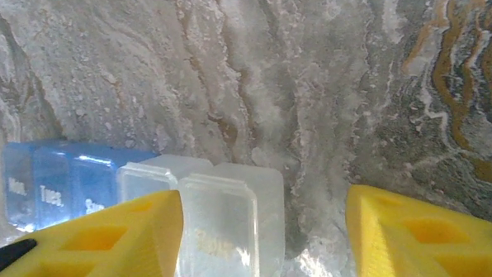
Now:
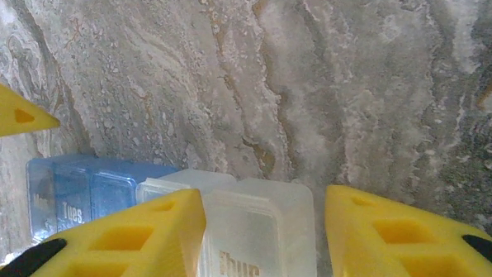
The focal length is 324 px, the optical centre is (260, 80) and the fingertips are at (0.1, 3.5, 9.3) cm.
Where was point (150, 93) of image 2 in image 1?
[121, 79]
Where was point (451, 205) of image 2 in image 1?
[384, 157]
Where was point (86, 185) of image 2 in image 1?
[65, 169]
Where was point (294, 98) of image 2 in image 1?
[252, 74]
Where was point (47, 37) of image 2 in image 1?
[15, 30]
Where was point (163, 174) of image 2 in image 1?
[142, 159]
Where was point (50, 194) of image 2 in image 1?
[27, 178]
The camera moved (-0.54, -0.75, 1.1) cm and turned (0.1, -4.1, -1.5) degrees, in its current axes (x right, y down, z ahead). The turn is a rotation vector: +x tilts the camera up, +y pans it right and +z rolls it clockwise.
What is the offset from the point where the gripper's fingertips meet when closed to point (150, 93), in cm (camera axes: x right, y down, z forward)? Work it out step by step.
In image 1: (121, 79)
Lens distortion: small
With the camera's turn undone = (121, 79) rotated by (-0.1, 4.1, 1.5) degrees = (148, 76)
Disparity in y = 76 − 93 = -17 px
Pixels from centre = 76 − 80 = -4 px
Depth = (focal length × move down − pixels from centre × move ahead) ÷ disparity = (324 × (-0.75) − (-4) × 1.1) ÷ (-17) = (-243 − (-4.4)) ÷ (-17) = -238.6 ÷ (-17) = 14.0 cm
Right of the camera = (x − centre x) × depth ÷ focal length = (150 − 260) × 14.0 ÷ 324 = -4.8 cm
Down from the camera = (y − centre y) × depth ÷ focal length = (93 − 80) × 14.0 ÷ 324 = 0.6 cm
From the fingertips = (right, down, depth) − fingertips = (-4.8, 0.6, 14.0) − (0.1, 3.5, 9.3) = (-4.9, -2.9, 4.7) cm
Is that point where the fingertips would close? no
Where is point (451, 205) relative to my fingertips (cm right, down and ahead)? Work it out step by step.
In image 1: (384, 157)
Lens distortion: small
With the camera's turn undone = (384, 157) rotated by (-0.1, 4.1, 1.5) degrees = (409, 164)
Disparity in x = 409 − 451 = -42 px
Pixels from centre = 409 − 260 = 149 px
Depth = (focal length × move right − pixels from centre × move ahead) ÷ disparity = (324 × (-0.54) − 149 × 1.1) ÷ (-42) = (-174.96 − 163.9) ÷ (-42) = -338.86 ÷ (-42) = 8.1 cm
Right of the camera = (x − centre x) × depth ÷ focal length = (451 − 260) × 8.1 ÷ 324 = 4.8 cm
Down from the camera = (y − centre y) × depth ÷ focal length = (205 − 80) × 8.1 ÷ 324 = 3.1 cm
From the fingertips = (right, down, depth) − fingertips = (4.8, 3.1, 8.1) − (0.1, 3.5, 9.3) = (4.7, -0.4, -1.2) cm
Is that point where the fingertips would close? maybe
